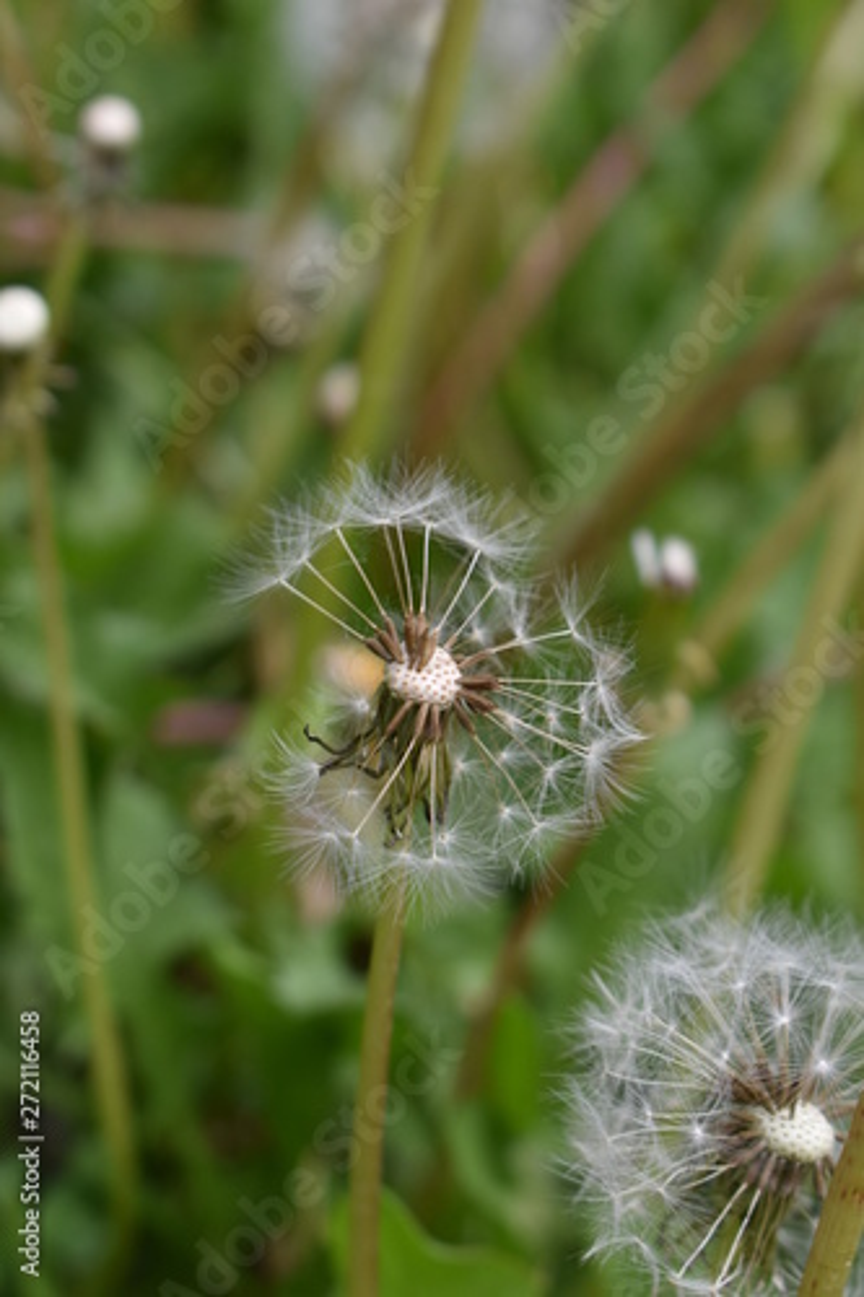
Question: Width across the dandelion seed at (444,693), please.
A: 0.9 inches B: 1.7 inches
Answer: B

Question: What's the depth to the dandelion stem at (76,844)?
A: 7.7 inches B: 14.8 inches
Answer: B

